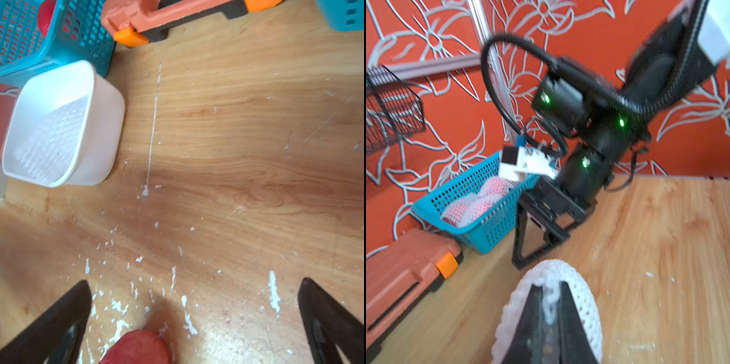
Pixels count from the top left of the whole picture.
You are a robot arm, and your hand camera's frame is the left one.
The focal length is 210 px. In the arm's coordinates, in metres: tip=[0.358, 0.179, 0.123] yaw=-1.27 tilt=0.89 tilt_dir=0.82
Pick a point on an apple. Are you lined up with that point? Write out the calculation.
Apple: at (135, 347)
Going straight down, the gripper lands at: (262, 263)
Error right in the image ≈ -0.117 m
Error up in the image ≈ -0.075 m
Image right, in the arm's axes = (cos(yaw), sin(yaw)) = (cos(-1.27), sin(-1.27)) = (0.296, -0.955)
Image up, in the arm's axes = (-sin(yaw), cos(yaw)) = (0.955, 0.296)
Move = error right × image right + error up × image up = -0.117 × (0.296, -0.955) + (-0.075) × (0.955, 0.296) = (-0.106, 0.090) m
Target = tip + move = (0.358, 0.179) + (-0.106, 0.090) = (0.252, 0.269) m
Distance to move = √((-0.106)² + 0.090²) = 0.139 m
Lined up (within 0.02 m)? 0.139 ≥ 0.02, so no
